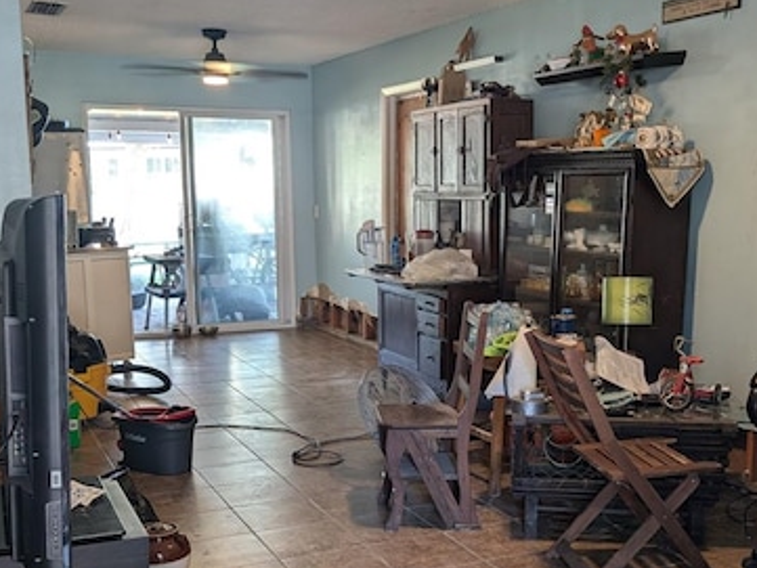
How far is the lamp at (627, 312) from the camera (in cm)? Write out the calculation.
Endpoints: (623, 275), (623, 349)
Physical span ~ 32.5 cm
Apparent span = 349 - 275 = 74 px
Focal length ~ 960 px
Distance = focal length * physical span / apparent span = 960 * 32.5 / 74 = 421.6 cm
